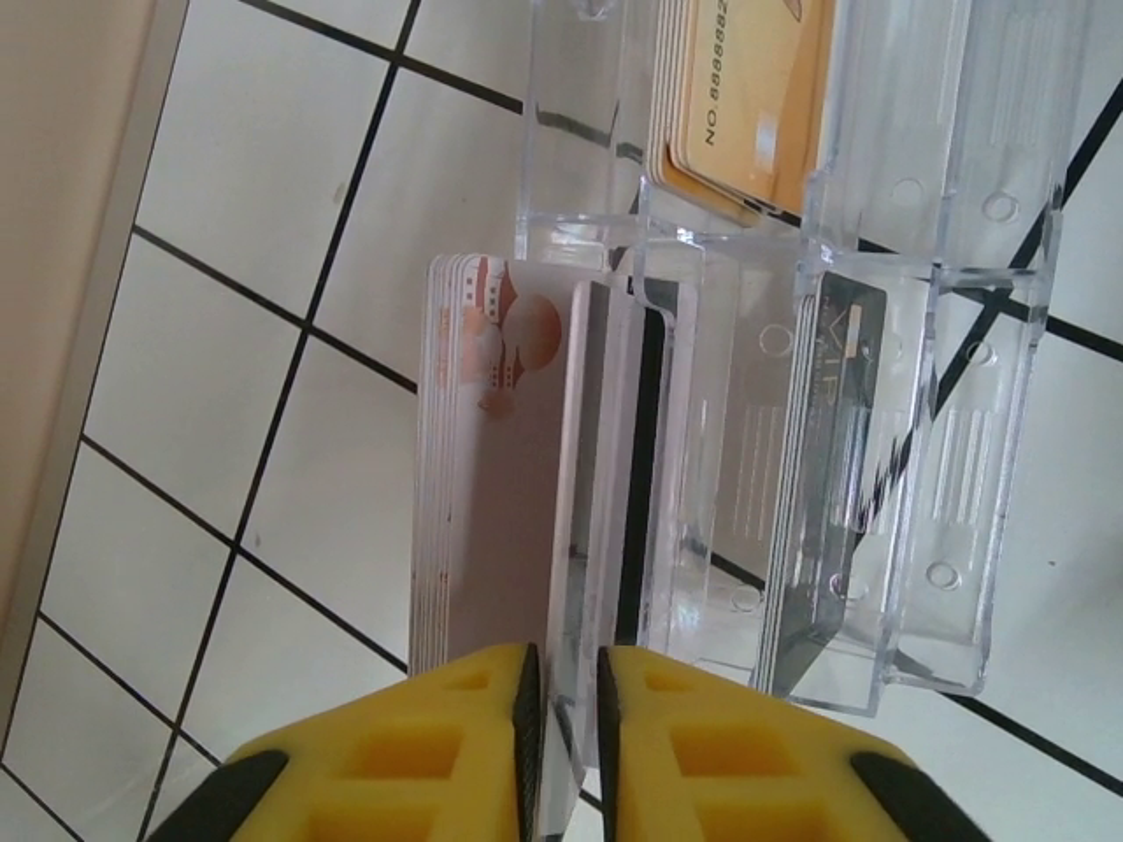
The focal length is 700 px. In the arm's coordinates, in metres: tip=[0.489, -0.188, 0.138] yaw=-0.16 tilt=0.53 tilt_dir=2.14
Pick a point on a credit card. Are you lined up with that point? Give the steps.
Credit card: at (509, 492)
Going straight down, the gripper lands at: (716, 506)
Error right in the picture: about -0.013 m
Error up in the picture: about 0.023 m
Picture right, in the arm's axes = (cos(yaw), sin(yaw)) = (cos(-0.16), sin(-0.16)) = (0.987, -0.159)
Picture up, in the arm's axes = (-sin(yaw), cos(yaw)) = (0.159, 0.987)
Move = error right * picture right + error up * picture up = -0.013 * (0.987, -0.159) + 0.023 * (0.159, 0.987) = (-0.009, 0.025) m
Goal = tip + move = (0.489, -0.188) + (-0.009, 0.025) = (0.480, -0.163) m
Length of the move = sqrt((-0.009)^2 + 0.025^2) = 0.027 m
Lined up (within 0.02 m)? 0.027 >= 0.02, so no
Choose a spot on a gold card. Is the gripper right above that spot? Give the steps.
Gold card: at (746, 106)
Going straight down, the gripper lands at: (716, 506)
Error right in the picture: about 0.016 m
Error up in the picture: about 0.088 m
Picture right, in the arm's axes = (cos(yaw), sin(yaw)) = (cos(-0.16), sin(-0.16)) = (0.987, -0.159)
Picture up, in the arm's axes = (-sin(yaw), cos(yaw)) = (0.159, 0.987)
Move = error right * picture right + error up * picture up = 0.016 * (0.987, -0.159) + 0.088 * (0.159, 0.987) = (0.030, 0.084) m
Goal = tip + move = (0.489, -0.188) + (0.030, 0.084) = (0.519, -0.104) m
Length of the move = sqrt(0.030^2 + 0.084^2) = 0.089 m
Lined up (within 0.02 m)? 0.089 >= 0.02, so no
